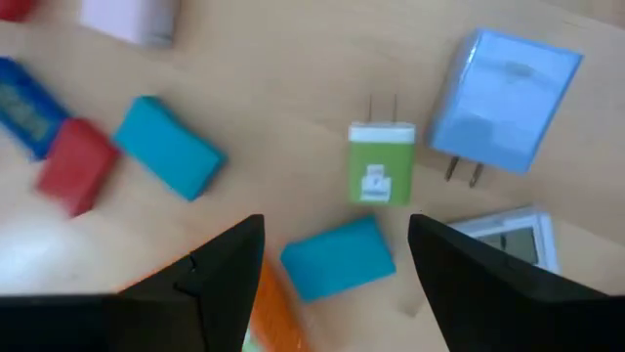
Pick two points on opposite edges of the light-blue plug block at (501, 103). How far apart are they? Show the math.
Real size ≈ 5.5 cm
Endpoints: (480, 162), (524, 39)
Size in the image = √((524 − 480)² + (162 − 39)²) = 131 px
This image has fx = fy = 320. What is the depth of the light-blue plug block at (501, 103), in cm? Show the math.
Depth = focal length × real size / size in the image = 320 × 5.5 / 131 = 13.4 cm
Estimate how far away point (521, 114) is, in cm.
13.9
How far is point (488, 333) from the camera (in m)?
0.07
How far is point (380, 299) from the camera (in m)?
0.21
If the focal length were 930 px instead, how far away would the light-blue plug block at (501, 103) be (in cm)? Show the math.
Depth = focal length × real size / size in the image = 930 × 5.5 / 131 = 39.0 cm
